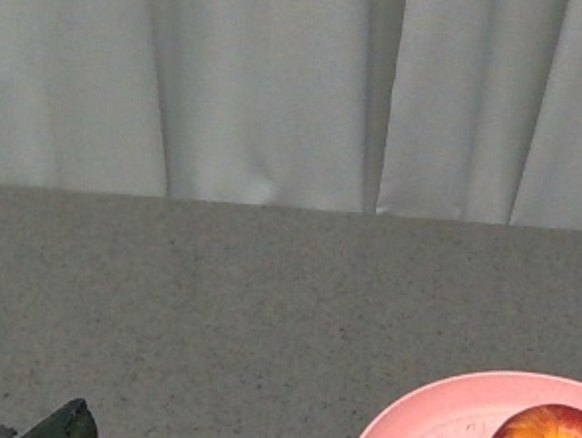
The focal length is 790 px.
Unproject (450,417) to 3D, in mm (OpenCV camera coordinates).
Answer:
(99, 123, 477)

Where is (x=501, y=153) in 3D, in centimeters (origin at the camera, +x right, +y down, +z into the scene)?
(19.3, -5.9, 71.7)

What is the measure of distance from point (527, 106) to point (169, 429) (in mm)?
418

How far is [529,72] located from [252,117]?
249 millimetres

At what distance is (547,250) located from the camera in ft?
2.28

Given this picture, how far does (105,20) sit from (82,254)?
20.1 cm

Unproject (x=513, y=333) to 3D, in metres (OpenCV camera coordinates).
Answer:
(0.169, 0.087, 0.584)

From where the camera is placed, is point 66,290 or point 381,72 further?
point 381,72

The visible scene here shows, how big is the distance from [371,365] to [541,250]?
0.24m

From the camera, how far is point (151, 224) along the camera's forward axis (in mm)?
726

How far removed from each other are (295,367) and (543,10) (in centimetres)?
36.0

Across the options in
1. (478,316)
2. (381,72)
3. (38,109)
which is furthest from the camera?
(38,109)

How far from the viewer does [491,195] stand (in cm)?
73.6

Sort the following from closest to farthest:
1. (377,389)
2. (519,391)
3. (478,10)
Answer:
(519,391)
(377,389)
(478,10)

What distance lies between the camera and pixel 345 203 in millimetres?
759

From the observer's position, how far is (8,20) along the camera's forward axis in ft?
2.34

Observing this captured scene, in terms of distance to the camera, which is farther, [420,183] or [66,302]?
[420,183]

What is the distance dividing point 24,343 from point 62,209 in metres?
0.20

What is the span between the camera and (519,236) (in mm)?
717

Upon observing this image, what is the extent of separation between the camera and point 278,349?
1.853 feet

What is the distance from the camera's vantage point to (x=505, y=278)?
654mm

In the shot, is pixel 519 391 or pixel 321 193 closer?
pixel 519 391

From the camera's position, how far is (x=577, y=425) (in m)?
0.39
